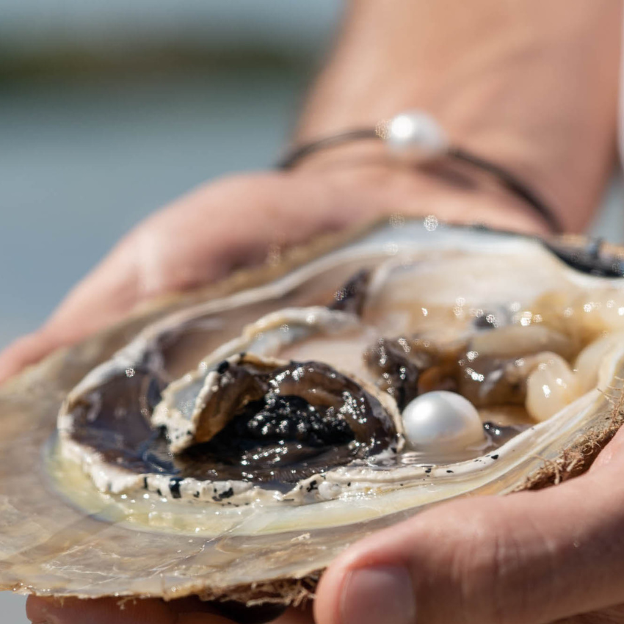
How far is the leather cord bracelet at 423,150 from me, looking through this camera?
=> 33.1 centimetres
